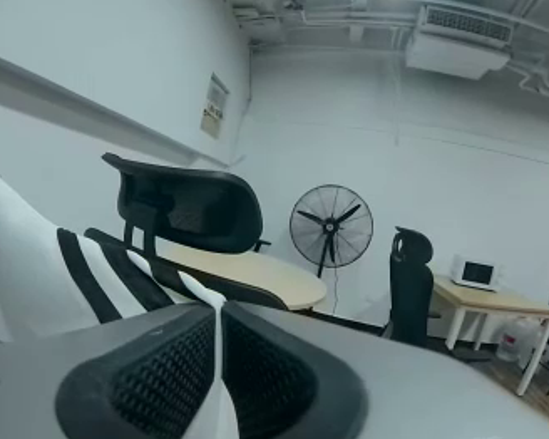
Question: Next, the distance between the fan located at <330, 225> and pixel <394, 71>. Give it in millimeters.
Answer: Straight line: 1959mm.

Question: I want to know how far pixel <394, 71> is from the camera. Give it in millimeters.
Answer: Somewhere near 2599mm.

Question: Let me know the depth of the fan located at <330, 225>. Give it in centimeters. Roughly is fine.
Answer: Close to 246cm.

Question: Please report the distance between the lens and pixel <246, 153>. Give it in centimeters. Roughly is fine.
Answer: 293cm or so.

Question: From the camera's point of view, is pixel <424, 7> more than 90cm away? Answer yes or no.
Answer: yes

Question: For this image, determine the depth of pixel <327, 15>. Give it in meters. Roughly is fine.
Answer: The depth is 2.15m.

